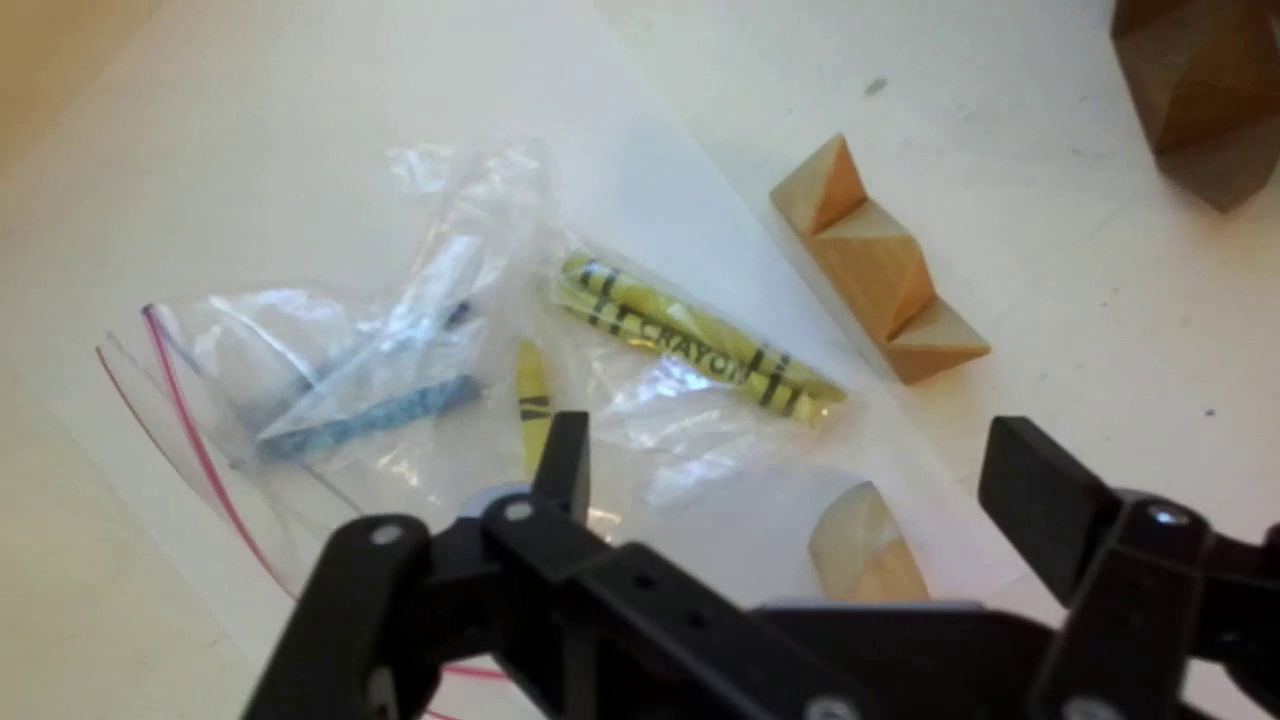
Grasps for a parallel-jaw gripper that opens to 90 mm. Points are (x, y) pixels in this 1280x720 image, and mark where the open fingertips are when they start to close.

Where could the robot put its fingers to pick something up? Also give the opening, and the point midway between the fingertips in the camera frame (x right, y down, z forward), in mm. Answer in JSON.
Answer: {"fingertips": [[798, 316], [946, 218]], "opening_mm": 45, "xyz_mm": [59, -25, 193]}

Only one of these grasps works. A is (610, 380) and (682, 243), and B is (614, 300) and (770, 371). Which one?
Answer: A

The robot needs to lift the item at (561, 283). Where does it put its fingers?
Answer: [[665, 394], [724, 272]]

